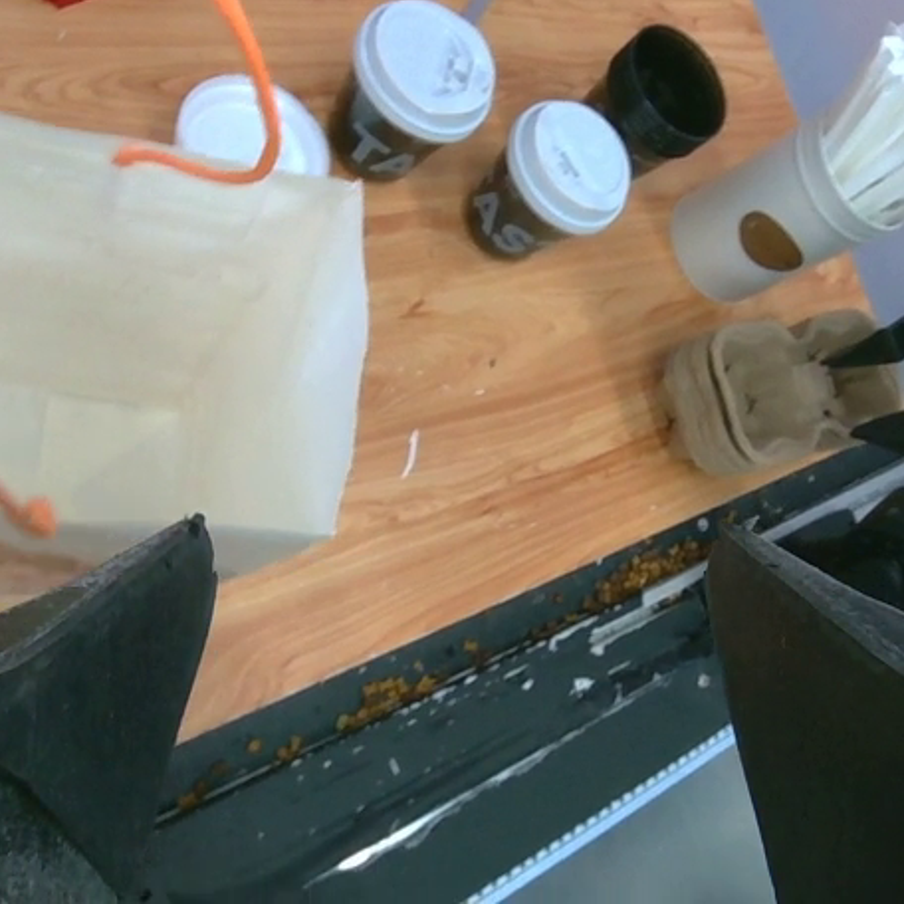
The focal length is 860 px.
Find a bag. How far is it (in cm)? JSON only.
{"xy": [104, 310], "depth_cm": 33.8}
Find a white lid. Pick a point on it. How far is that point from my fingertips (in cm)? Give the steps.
Where the fingertips would meet: at (459, 537), depth: about 14.9 cm
White lid: at (425, 70), depth: about 50.2 cm
Forward = object depth - fingertip depth = 50.2 - 14.9 = 35.3 cm
Right of the fingertips: about -2.3 cm
Down from the fingertips: about -23.3 cm
Straight-line distance = sqrt(forward^2 + right^2 + down^2) = sqrt(35.3^2 + (-2.3)^2 + (-23.3)^2) = 42.4 cm
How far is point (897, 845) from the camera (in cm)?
8.4
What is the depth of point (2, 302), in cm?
33.5
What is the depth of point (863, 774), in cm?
9.1
